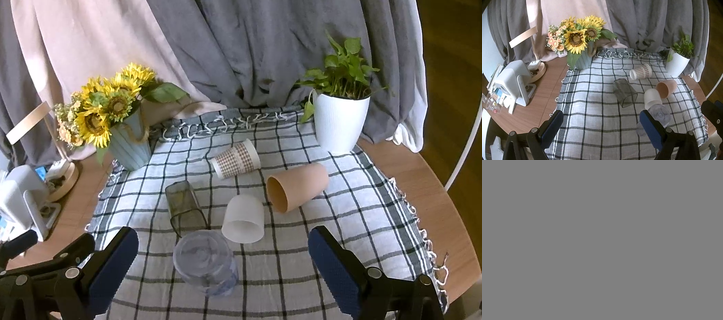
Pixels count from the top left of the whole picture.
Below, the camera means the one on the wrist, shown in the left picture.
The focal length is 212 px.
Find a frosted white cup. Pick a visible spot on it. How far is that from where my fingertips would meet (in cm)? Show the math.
Where the fingertips would meet: pixel (224, 226), depth ≈ 12.9 cm
Frosted white cup: pixel (244, 219), depth ≈ 31.1 cm
Ahead = object depth - fingertip depth = 31.1 - 12.9 = 18.2 cm
Right of the fingertips ≈ 3.1 cm
Down from the fingertips ≈ 4.0 cm
Total distance = √(ahead² + right² + down²) = √(18.2² + 3.1² + 4.0²) = 18.9 cm
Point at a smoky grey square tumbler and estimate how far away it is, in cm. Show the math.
Location: (185, 207)
Edges: (169, 213), (197, 203)
Size in pixels = √((197 - 169)² + (213 - 203)²) = 30 px
Actual size ≈ 5.0 cm
Depth = focal length · actual size / size in pixels = 212 · 5.0 / 30 = 35.3 cm
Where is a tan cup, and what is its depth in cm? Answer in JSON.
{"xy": [297, 187], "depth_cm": 34.2}
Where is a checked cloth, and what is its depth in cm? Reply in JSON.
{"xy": [288, 310], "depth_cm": 24.6}
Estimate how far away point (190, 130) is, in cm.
63.5
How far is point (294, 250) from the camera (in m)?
0.320
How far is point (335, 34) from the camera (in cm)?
37.8
